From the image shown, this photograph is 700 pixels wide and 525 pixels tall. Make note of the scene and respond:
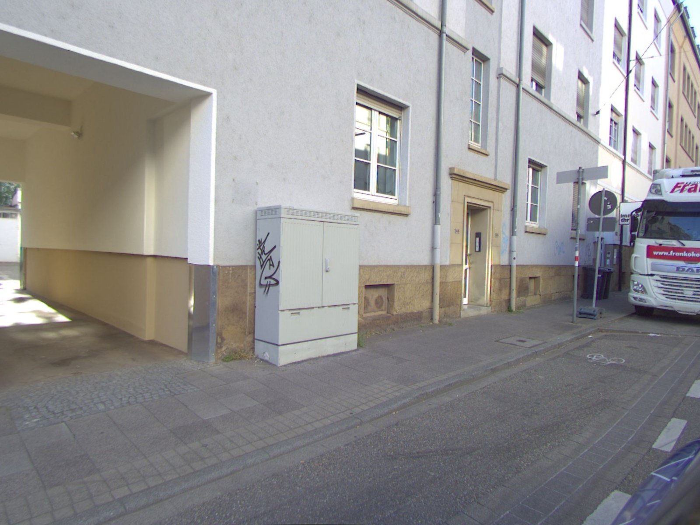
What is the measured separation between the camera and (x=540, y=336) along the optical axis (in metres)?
7.76

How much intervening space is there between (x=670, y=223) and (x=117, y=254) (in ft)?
40.4

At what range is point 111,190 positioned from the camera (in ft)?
22.7

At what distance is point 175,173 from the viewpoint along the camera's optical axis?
5597 mm

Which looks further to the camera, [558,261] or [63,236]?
[558,261]

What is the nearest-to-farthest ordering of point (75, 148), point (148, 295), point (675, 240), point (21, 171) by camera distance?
1. point (148, 295)
2. point (75, 148)
3. point (675, 240)
4. point (21, 171)

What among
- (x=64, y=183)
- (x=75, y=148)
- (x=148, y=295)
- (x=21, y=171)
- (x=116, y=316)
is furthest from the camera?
(x=21, y=171)

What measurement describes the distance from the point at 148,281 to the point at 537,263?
1006cm

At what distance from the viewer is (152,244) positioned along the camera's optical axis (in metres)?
6.06

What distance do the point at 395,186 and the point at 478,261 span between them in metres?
3.61

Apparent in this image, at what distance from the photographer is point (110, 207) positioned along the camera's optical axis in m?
6.94

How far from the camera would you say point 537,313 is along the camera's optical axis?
1050 cm

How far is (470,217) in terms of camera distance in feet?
34.4

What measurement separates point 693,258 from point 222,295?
36.0ft

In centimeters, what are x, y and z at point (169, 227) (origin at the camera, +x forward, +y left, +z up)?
(571, 244, 45)

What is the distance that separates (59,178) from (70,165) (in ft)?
3.00

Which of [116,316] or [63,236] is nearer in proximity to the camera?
[116,316]

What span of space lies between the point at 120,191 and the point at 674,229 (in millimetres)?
12246

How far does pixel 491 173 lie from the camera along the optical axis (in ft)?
33.8

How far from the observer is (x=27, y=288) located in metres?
11.9

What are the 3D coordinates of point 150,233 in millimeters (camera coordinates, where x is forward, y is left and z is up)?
(6014, 2861, 392)

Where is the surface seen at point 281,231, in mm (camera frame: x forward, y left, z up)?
(5048, 803, 349)
